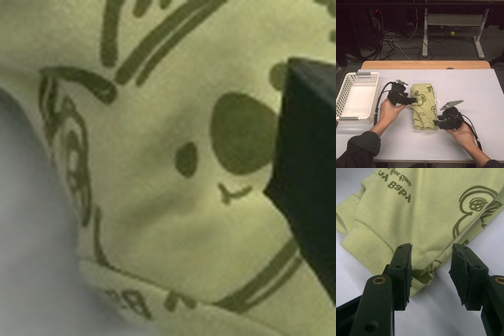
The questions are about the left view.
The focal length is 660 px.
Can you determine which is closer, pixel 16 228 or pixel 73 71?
pixel 73 71

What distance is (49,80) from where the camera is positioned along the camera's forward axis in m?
0.118

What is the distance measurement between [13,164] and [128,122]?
0.047 meters

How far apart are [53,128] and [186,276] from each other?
3.7 centimetres

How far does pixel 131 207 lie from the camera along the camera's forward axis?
11.9cm

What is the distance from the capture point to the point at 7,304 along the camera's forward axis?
5.57 inches

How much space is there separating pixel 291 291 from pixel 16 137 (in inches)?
2.94

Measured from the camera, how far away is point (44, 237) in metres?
0.148

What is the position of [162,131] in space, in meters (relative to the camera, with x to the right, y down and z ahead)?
(-0.001, -0.006, 0.113)

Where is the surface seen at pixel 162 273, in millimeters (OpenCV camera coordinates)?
(-2, 19, 121)

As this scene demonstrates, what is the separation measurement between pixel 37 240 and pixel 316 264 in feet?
0.234

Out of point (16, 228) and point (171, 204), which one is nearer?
point (171, 204)

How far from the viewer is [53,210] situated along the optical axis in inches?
5.95

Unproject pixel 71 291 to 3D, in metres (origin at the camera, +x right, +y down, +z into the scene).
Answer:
(-0.022, 0.028, 0.147)

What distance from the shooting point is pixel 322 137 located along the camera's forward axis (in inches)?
3.73

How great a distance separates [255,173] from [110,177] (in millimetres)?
26

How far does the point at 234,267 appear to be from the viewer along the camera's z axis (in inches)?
4.54

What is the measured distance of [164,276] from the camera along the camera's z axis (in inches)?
4.77

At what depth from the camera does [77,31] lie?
0.360 ft
